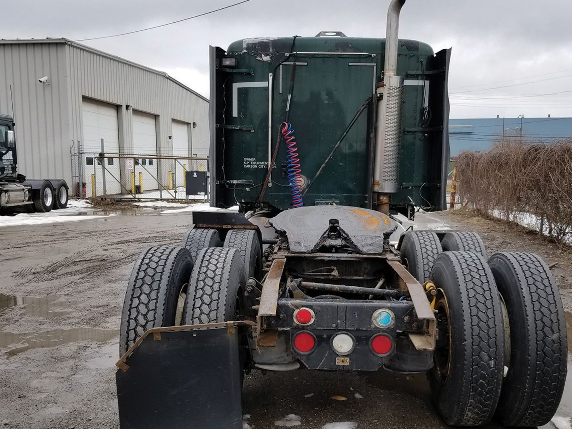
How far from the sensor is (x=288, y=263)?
409 cm

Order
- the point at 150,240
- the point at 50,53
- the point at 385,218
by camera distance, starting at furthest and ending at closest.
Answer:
1. the point at 50,53
2. the point at 150,240
3. the point at 385,218

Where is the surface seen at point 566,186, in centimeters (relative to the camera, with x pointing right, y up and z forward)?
(484, 48, 929)

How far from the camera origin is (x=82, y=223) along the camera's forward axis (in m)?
15.4

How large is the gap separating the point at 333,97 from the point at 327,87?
0.44 feet

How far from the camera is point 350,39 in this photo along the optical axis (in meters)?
6.04

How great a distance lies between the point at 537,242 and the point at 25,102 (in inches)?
794

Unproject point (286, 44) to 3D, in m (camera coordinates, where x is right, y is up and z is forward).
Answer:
(0.01, 1.87, 6.06)

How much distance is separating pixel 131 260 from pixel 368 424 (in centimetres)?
666

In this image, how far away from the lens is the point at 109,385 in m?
4.08

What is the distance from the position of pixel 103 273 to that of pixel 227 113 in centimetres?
357

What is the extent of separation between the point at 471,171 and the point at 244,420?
15.2 metres

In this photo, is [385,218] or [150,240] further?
[150,240]

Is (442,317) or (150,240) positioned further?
(150,240)

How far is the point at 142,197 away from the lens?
24.2 metres

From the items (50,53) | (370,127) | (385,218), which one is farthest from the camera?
(50,53)

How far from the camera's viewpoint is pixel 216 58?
599 centimetres

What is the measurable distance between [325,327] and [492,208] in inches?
518

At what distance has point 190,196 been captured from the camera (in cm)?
2466

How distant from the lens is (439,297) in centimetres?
337

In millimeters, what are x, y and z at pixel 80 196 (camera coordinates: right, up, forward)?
(-8560, 743, 22861)

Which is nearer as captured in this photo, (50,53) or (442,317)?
(442,317)

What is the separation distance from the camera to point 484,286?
3128 millimetres
